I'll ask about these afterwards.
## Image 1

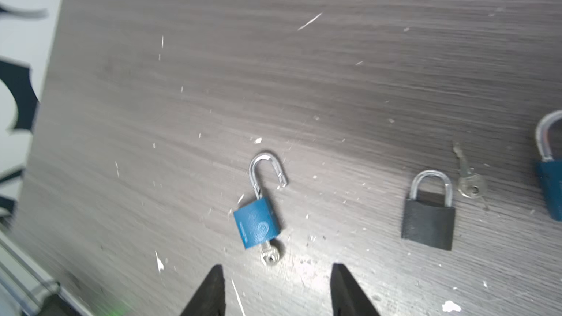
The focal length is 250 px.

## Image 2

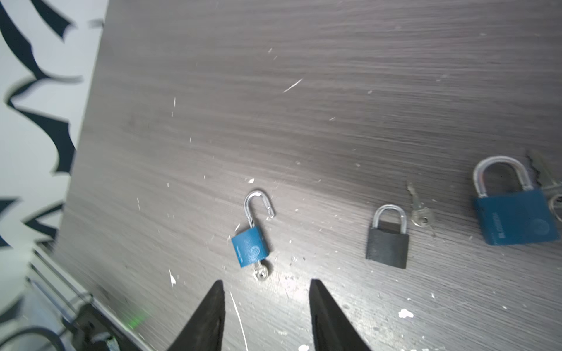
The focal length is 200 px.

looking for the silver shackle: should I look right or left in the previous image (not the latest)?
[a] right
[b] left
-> [a] right
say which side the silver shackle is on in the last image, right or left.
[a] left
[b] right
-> [b] right
